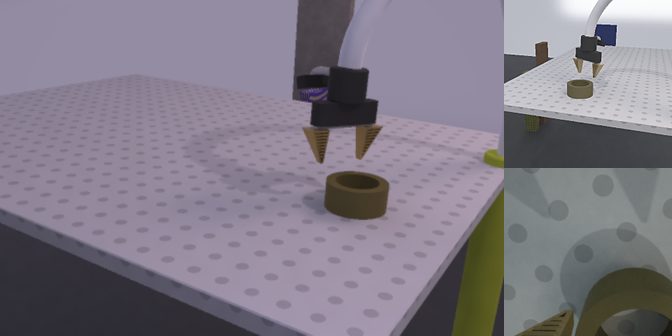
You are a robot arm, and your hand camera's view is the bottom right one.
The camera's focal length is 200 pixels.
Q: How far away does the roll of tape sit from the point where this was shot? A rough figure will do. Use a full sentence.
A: The depth of the roll of tape is 0.15 m.
